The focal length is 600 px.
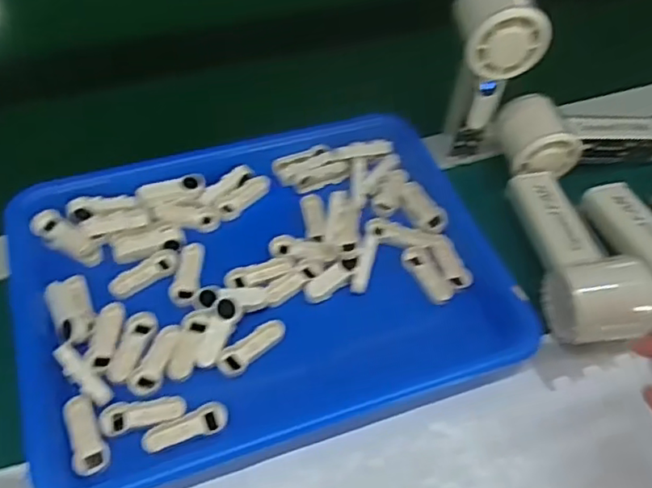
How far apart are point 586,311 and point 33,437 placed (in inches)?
13.91

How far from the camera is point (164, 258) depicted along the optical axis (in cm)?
44.6

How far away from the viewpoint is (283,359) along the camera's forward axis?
40.9 centimetres

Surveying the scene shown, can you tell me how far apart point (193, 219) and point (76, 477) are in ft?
0.671

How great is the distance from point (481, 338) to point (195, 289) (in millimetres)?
208

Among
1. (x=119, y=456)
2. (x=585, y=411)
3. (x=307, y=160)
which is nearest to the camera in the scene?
(x=119, y=456)

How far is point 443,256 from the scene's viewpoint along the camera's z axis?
464 mm

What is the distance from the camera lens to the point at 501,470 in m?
0.375

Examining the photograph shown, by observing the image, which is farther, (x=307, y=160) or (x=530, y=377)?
(x=307, y=160)

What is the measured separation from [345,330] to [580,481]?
0.178 meters

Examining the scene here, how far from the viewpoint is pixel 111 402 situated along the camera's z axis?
37.6cm

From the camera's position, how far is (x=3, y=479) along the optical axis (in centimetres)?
34.8

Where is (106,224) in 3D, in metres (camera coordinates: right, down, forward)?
(-0.166, -0.015, 0.450)

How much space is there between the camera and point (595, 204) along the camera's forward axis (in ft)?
1.584

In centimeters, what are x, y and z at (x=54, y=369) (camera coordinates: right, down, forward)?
(-17.4, 8.0, 37.9)

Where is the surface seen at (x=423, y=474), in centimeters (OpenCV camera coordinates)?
(6.0, 14.3, 36.7)

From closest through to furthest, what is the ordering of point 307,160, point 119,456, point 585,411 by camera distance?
point 119,456
point 585,411
point 307,160

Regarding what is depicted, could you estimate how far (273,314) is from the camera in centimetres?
42.4

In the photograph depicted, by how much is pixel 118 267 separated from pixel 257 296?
10.7 centimetres

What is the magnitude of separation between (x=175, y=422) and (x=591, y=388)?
0.913 feet

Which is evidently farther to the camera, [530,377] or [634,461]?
[530,377]

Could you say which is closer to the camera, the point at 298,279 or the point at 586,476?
the point at 586,476

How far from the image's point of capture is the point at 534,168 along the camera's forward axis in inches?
19.88
